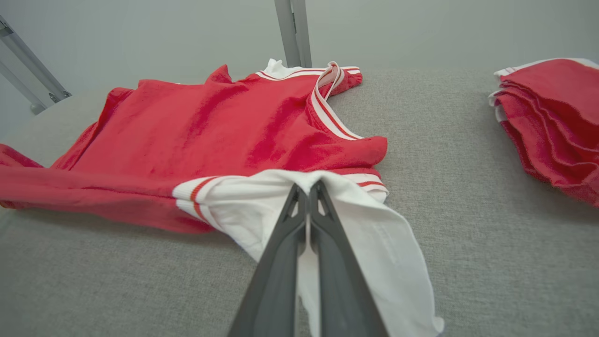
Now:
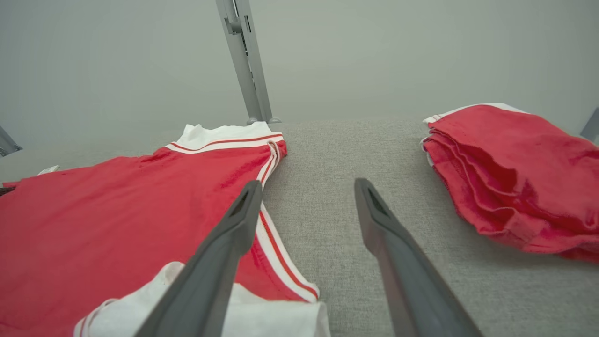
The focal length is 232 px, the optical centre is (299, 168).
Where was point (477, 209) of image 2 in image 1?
[553, 164]
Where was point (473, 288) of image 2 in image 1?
[535, 236]
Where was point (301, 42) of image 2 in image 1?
out of view
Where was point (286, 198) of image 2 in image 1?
hidden
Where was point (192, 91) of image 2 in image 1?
[230, 36]
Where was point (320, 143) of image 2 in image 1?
[377, 93]
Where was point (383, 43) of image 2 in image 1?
out of view
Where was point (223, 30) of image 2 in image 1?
out of view
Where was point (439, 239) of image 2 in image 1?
[504, 191]
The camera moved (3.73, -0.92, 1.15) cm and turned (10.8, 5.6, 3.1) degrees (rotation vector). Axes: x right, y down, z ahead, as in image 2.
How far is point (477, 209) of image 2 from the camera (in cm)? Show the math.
In image 1: (553, 164)
Lens distortion: too large to triangulate
Depth ≈ 15.0 cm
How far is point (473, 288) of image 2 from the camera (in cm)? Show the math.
In image 1: (535, 236)
Lens distortion: too large to triangulate
Depth ≈ 14.2 cm
